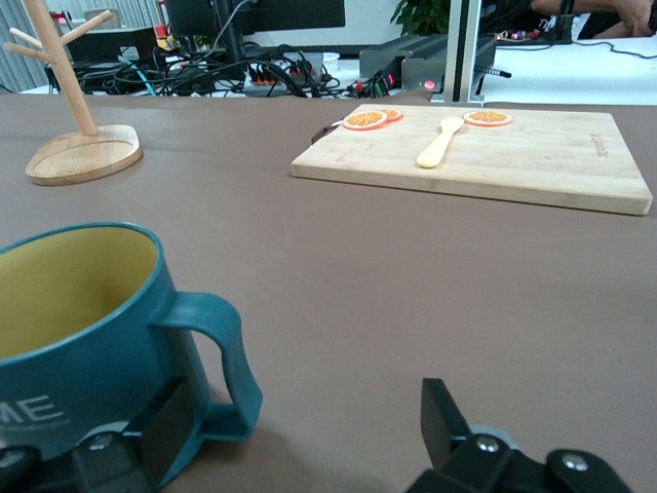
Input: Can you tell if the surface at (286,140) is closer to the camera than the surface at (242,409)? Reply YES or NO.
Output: NO.
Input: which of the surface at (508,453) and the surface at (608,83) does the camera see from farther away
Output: The surface at (608,83).
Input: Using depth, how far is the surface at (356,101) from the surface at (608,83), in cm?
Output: Approximately 42.6 cm.
